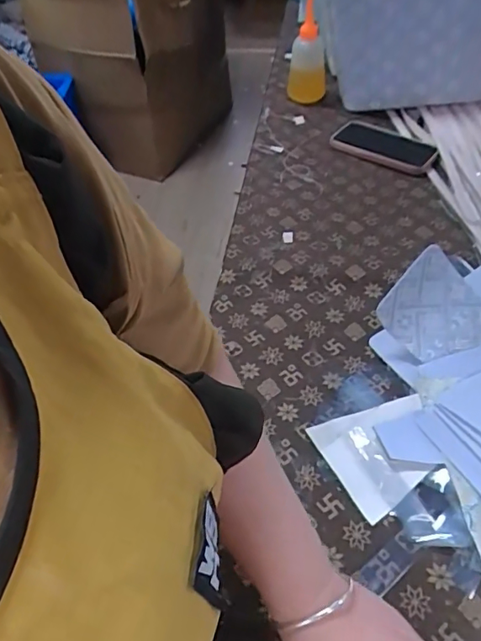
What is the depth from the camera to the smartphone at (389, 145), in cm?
84.2
